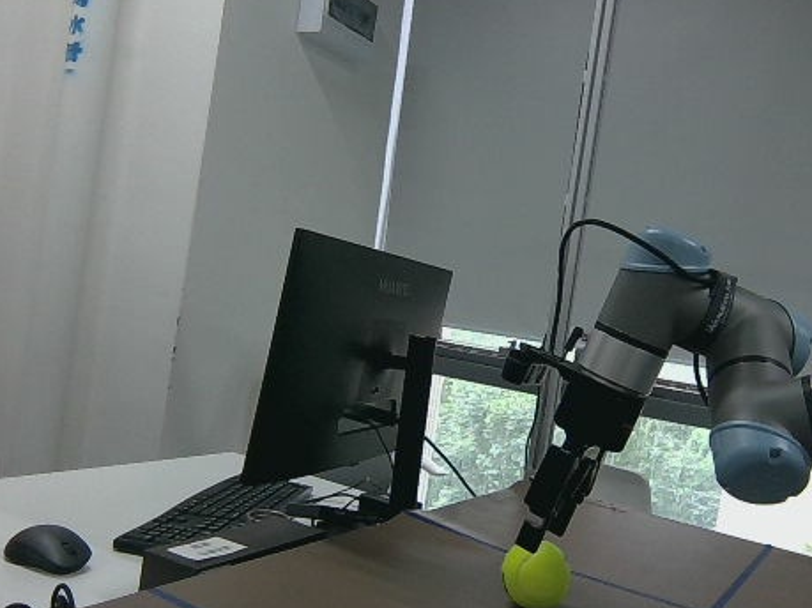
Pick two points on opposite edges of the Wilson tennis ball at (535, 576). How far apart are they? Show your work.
Actual span ≈ 6.4 cm
Endpoints: (505, 581), (570, 572)
Apparent span = √((570 − 505)² + (581 − 572)²) = 66 px
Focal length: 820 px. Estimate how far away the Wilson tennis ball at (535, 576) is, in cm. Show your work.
Depth = focal length × actual span / apparent span = 820 × 6.4 / 66 = 79.5 cm
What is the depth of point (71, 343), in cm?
225.9
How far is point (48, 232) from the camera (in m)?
2.176
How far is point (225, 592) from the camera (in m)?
0.734
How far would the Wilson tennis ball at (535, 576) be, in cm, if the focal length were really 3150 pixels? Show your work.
Depth = focal length × actual span / apparent span = 3150 × 6.4 / 66 = 305.5 cm
